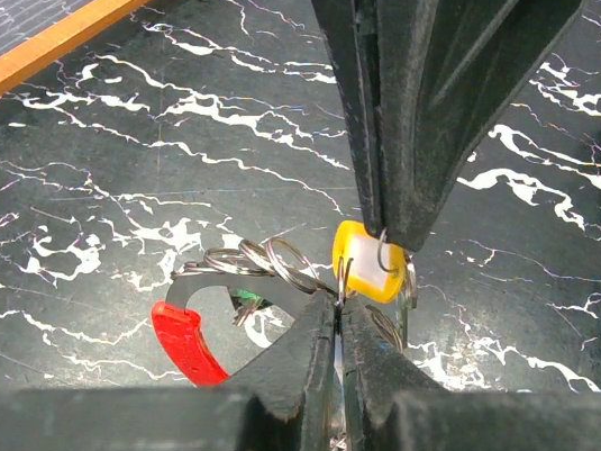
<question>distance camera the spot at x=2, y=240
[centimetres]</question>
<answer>29.6 centimetres.</answer>
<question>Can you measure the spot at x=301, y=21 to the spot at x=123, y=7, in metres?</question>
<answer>0.133 metres.</answer>
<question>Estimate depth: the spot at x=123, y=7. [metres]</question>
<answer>0.367 metres.</answer>
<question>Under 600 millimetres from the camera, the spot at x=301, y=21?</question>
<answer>Yes.</answer>
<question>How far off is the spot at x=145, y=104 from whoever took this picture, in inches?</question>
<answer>13.8 inches.</answer>
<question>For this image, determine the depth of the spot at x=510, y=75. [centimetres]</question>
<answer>11.9 centimetres.</answer>
